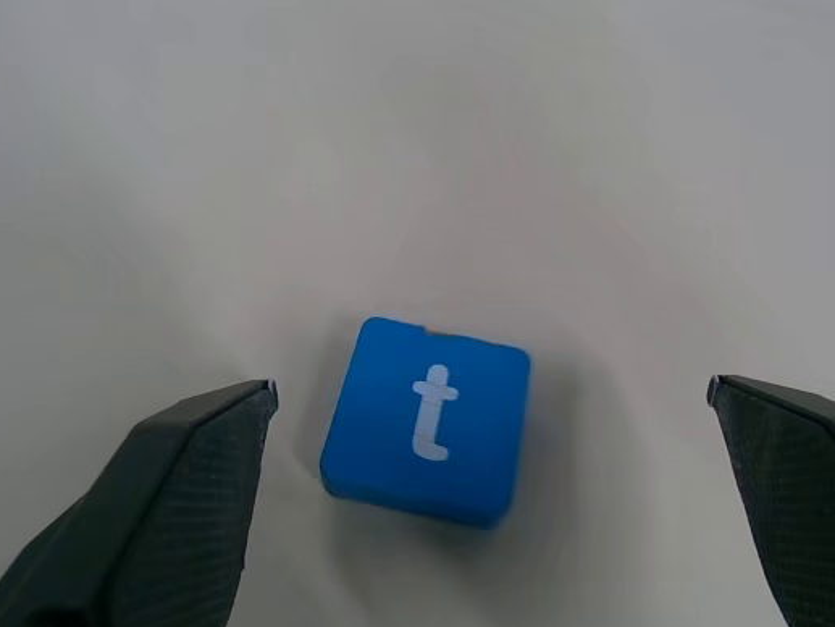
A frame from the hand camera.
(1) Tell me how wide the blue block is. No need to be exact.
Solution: About 3 centimeters.
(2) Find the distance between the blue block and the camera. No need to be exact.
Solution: About 11 centimeters from the camera.
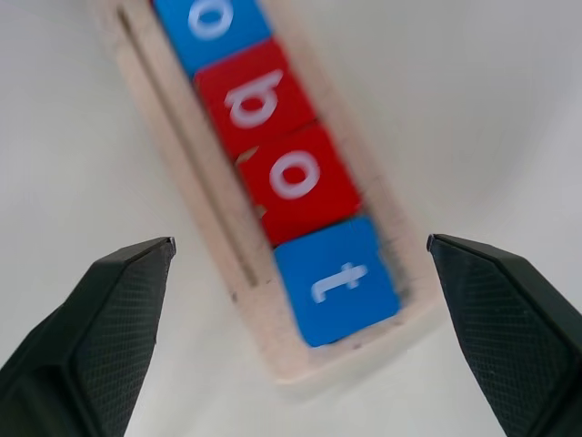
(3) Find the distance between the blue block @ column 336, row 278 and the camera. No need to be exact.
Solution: About 11 centimeters from the camera.
